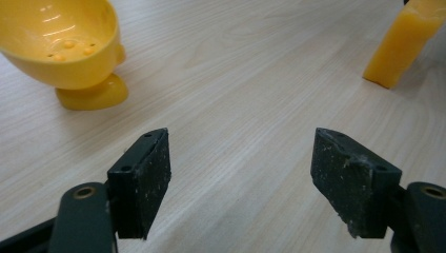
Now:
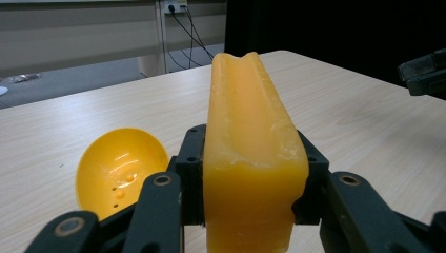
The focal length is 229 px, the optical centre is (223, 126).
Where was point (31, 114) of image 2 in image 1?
out of view
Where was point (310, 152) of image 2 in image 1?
on the gripper
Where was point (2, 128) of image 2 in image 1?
out of view
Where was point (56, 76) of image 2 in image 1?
out of view
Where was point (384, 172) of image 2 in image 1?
[344, 38]
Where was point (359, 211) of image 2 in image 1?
on the gripper
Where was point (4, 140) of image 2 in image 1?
out of view
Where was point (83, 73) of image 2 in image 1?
out of view
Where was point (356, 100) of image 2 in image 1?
out of view
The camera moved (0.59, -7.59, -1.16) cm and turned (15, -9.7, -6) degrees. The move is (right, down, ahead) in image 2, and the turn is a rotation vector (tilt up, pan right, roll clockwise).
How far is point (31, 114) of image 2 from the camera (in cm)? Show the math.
Same point in image 1: out of view, so can't triangulate
Depth ≈ 36.3 cm
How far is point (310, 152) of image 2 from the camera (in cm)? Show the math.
Same point in image 1: it moves with the camera, so can't triangulate
Depth ≈ 8.1 cm
